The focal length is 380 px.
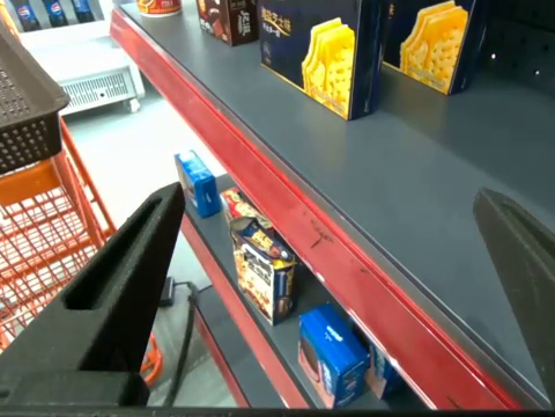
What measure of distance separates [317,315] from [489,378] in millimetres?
330

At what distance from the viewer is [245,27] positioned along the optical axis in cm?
48.9

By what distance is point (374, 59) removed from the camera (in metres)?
0.326

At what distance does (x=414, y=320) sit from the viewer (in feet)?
0.746

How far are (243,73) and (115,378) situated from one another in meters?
0.415

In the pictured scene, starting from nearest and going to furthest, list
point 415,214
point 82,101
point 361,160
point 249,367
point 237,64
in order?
1. point 415,214
2. point 361,160
3. point 237,64
4. point 249,367
5. point 82,101

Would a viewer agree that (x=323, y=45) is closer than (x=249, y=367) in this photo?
Yes

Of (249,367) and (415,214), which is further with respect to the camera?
(249,367)

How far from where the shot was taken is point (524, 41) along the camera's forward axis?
0.374 meters

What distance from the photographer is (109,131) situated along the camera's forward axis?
70.68 inches

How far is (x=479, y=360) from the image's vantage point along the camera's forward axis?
195 millimetres

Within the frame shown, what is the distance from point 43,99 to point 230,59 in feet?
0.980

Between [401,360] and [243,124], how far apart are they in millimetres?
242

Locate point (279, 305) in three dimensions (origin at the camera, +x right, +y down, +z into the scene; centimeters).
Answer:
(0.4, 15.9, 61.8)

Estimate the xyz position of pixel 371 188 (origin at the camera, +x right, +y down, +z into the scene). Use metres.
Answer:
(0.073, -0.015, 0.285)

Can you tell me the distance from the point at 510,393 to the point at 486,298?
5.1 centimetres

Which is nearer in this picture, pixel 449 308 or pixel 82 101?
pixel 449 308

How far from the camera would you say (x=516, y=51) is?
38.4 cm

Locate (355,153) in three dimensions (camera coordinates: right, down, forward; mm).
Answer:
(67, -47, 318)

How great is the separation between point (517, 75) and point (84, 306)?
462mm

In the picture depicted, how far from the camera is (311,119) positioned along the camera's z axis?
0.360 metres

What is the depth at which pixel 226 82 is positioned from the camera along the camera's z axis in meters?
0.420

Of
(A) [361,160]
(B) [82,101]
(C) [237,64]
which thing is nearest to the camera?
(A) [361,160]
